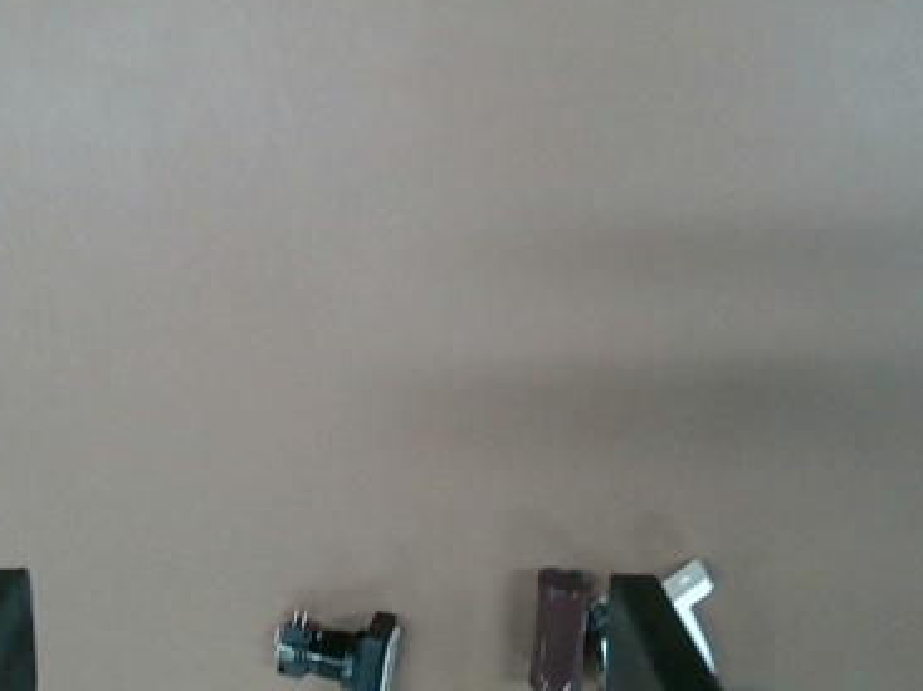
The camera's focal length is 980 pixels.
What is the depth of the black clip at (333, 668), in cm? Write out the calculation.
Physical span ~ 6.4 cm
Edges: (277, 668), (393, 668)
Span in pixels = 393 - 277 = 116 px
Distance from the camera = focal length * physical span / span in pixels = 980 * 6.4 / 116 = 54.1 cm
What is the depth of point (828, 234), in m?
0.503
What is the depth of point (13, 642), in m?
0.145
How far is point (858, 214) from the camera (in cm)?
50.1
